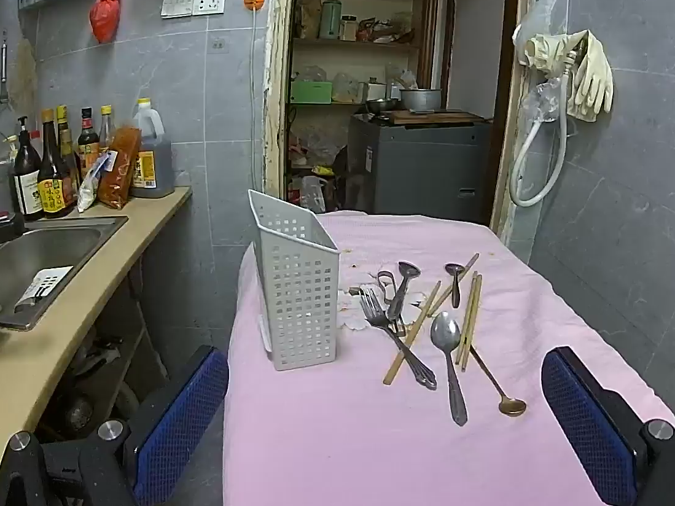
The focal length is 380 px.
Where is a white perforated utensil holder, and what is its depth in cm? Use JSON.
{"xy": [297, 253], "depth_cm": 33.0}
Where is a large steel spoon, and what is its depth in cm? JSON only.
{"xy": [447, 333], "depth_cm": 43.9}
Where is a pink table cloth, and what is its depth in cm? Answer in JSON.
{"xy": [358, 500], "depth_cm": 24.9}
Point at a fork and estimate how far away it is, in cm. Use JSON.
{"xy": [376, 317], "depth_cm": 48.6}
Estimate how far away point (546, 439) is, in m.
0.309
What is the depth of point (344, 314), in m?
0.485
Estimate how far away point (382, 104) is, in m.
1.620
